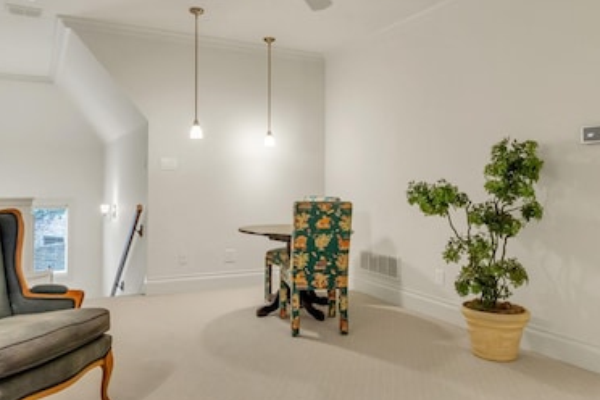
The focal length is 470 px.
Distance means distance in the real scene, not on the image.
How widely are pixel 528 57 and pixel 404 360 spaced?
2273mm

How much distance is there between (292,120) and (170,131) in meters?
1.47

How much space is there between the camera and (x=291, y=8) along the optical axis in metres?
4.14

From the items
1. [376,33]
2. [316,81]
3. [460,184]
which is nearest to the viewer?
[460,184]

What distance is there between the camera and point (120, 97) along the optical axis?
16.4 feet

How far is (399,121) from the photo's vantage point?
4.59 metres

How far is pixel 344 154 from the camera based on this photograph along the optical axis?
5450mm

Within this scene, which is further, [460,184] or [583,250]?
[460,184]

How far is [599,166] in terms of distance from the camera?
9.81ft

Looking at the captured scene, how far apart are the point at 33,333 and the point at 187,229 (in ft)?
9.96

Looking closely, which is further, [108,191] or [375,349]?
[108,191]

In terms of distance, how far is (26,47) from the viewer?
516cm

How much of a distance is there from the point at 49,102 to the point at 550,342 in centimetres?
676

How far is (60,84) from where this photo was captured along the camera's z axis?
21.1ft

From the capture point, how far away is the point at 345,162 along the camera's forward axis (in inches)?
213

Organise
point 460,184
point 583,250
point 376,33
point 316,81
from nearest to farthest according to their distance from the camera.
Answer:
point 583,250 → point 460,184 → point 376,33 → point 316,81

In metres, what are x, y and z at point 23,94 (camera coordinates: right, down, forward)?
(-3.94, -1.51, 6.48)

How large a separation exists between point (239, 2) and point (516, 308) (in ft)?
10.4

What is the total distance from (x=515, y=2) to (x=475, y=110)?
829 millimetres

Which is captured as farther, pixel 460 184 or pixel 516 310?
pixel 460 184

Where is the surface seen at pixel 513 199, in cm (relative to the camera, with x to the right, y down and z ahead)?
(138, -1, 315)

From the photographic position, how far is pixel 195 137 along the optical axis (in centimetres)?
462

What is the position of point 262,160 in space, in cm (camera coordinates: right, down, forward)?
(-45, -46, 542)
